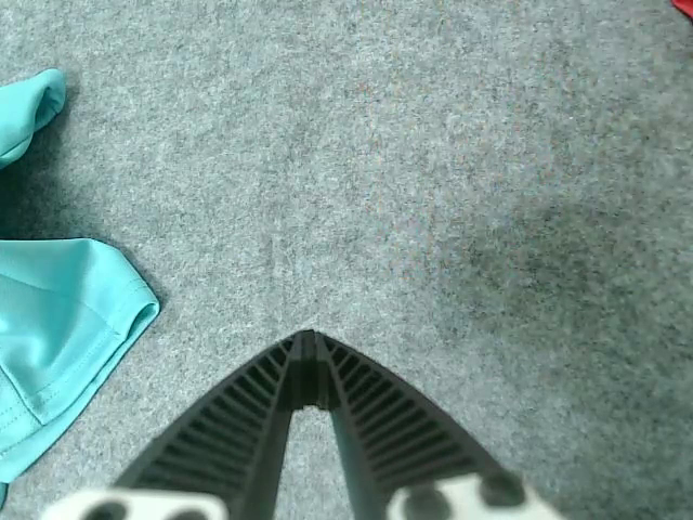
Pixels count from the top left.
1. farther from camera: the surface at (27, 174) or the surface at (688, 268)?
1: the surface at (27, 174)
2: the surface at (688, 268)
1
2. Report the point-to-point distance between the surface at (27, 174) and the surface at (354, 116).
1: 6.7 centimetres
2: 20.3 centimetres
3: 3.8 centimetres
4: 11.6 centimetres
2
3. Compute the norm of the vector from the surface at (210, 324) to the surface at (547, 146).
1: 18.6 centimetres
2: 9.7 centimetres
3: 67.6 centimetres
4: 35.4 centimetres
1
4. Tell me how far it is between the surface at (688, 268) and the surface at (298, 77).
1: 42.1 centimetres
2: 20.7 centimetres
2
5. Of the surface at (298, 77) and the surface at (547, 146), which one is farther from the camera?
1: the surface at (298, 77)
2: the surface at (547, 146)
1
